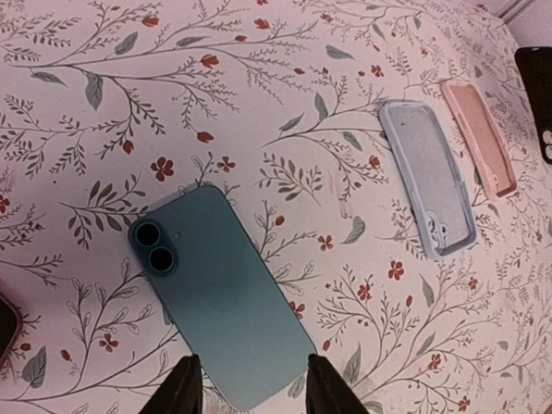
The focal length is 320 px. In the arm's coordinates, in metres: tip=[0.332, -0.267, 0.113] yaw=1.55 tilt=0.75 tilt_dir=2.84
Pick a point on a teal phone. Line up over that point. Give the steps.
Teal phone: pixel (215, 288)
Where the gripper would land: (215, 333)
Gap right in the picture ≈ 0.000 m
Gap up in the picture ≈ 0.029 m
Picture right, in the arm's axes = (cos(yaw), sin(yaw)) = (cos(1.55), sin(1.55)) = (0.021, 1.000)
Picture up, in the arm's axes = (-sin(yaw), cos(yaw)) = (-1.000, 0.021)
Move = gap right × picture right + gap up × picture up = 0.000 × (0.021, 1.000) + 0.029 × (-1.000, 0.021) = (-0.029, 0.001) m
Goal = tip + move = (0.332, -0.267) + (-0.029, 0.001) = (0.303, -0.266) m
Length of the move = √((-0.029)² + 0.001²) = 0.029 m
Lined up to begin with (within 0.02 m)? 0.029 ≥ 0.02, so no
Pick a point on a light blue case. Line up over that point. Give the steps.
Light blue case: pixel (435, 187)
Where the gripper would land: (215, 333)
Gap right in the picture ≈ 0.203 m
Gap up in the picture ≈ 0.114 m
Picture right, in the arm's axes = (cos(yaw), sin(yaw)) = (cos(1.55), sin(1.55)) = (0.021, 1.000)
Picture up, in the arm's axes = (-sin(yaw), cos(yaw)) = (-1.000, 0.021)
Move = gap right × picture right + gap up × picture up = 0.203 × (0.021, 1.000) + 0.114 × (-1.000, 0.021) = (-0.110, 0.205) m
Goal = tip + move = (0.332, -0.267) + (-0.110, 0.205) = (0.222, -0.062) m
Length of the move = √((-0.110)² + 0.205²) = 0.233 m
Lined up to begin with (within 0.02 m)? 0.233 ≥ 0.02, so no
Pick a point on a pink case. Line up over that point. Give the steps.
Pink case: pixel (481, 131)
Where the gripper would land: (215, 333)
Gap right in the picture ≈ 0.310 m
Gap up in the picture ≈ 0.195 m
Picture right, in the arm's axes = (cos(yaw), sin(yaw)) = (cos(1.55), sin(1.55)) = (0.021, 1.000)
Picture up, in the arm's axes = (-sin(yaw), cos(yaw)) = (-1.000, 0.021)
Move = gap right × picture right + gap up × picture up = 0.310 × (0.021, 1.000) + 0.195 × (-1.000, 0.021) = (-0.188, 0.314) m
Goal = tip + move = (0.332, -0.267) + (-0.188, 0.314) = (0.144, 0.047) m
Length of the move = √((-0.188)² + 0.314²) = 0.366 m
Lined up to begin with (within 0.02 m)? 0.366 ≥ 0.02, so no
